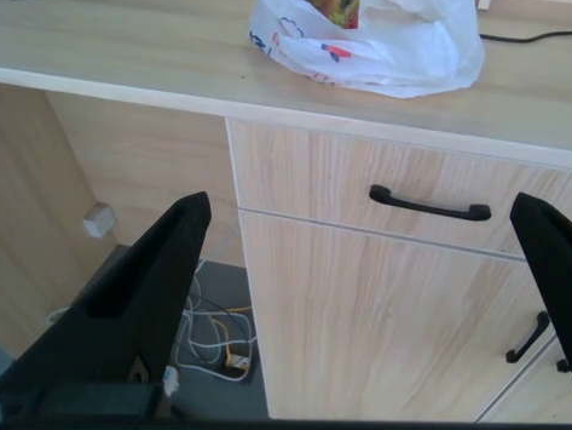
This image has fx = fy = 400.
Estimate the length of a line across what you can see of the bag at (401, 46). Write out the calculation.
Physical size ≈ 24.5 cm
Edge pixels: (259, 46), (483, 46)
Size in pixels = 483 − 259 = 224 px
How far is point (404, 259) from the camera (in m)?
0.504
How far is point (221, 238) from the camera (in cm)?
128.0
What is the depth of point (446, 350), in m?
0.629
